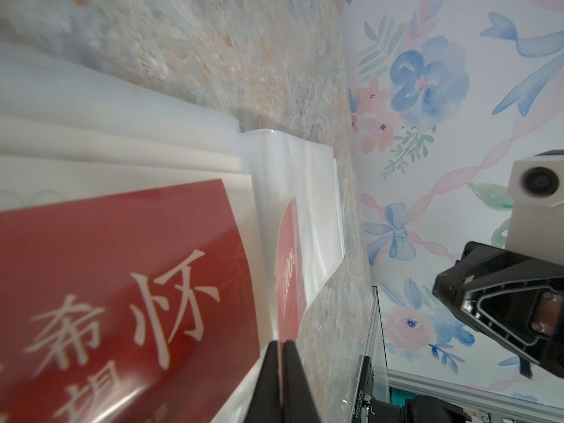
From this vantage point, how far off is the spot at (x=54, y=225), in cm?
6.0

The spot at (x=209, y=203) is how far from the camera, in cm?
10.5

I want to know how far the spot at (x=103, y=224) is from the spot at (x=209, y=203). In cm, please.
4.2

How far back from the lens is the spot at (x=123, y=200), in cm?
7.5

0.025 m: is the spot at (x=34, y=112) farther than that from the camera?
Yes.

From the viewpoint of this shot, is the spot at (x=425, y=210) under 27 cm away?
No.

